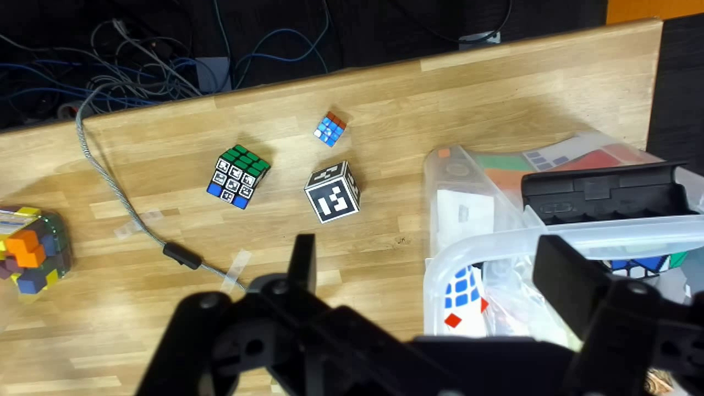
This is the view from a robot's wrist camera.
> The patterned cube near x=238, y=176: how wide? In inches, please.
2.3 in
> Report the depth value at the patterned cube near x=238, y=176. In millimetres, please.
514 mm
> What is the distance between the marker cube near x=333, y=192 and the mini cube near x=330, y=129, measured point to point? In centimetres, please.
8.1 cm
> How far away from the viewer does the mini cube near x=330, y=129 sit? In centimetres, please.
51.7 cm
